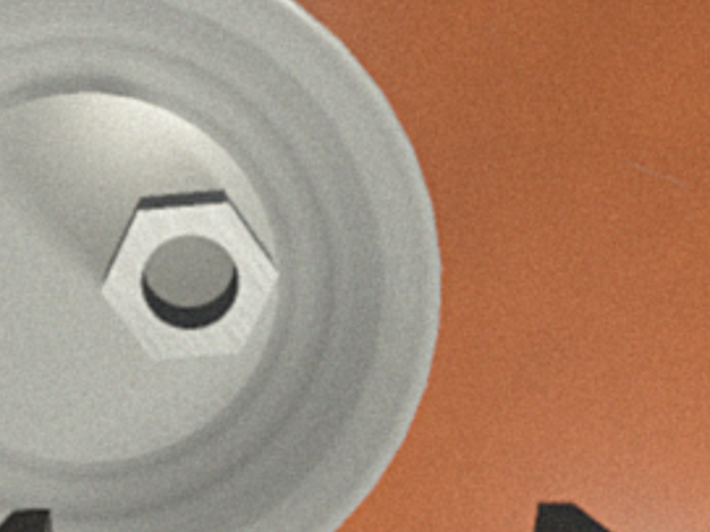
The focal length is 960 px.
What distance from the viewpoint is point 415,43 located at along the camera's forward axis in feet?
0.838

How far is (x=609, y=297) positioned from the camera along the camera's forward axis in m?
0.284

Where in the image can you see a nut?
[200, 321]

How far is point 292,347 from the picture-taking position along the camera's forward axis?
263 millimetres

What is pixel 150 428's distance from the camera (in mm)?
264

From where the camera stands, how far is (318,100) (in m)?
0.237

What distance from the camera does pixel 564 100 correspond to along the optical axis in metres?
0.267
